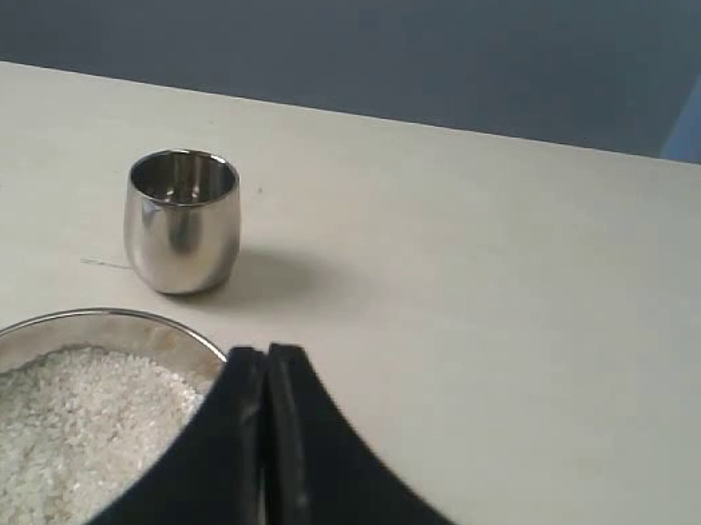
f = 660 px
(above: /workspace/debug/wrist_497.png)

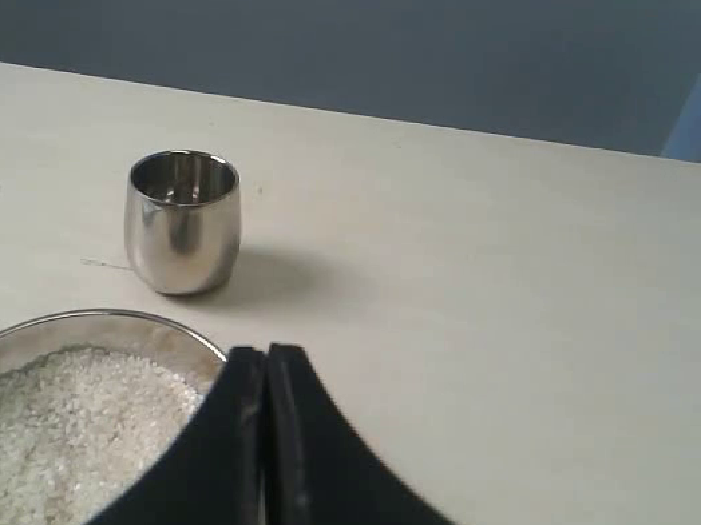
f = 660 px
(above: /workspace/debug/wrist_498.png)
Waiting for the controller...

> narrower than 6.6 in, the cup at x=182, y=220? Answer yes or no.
yes
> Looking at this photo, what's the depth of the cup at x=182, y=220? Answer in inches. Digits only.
14.9
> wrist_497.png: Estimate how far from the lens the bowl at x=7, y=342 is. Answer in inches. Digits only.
11.7
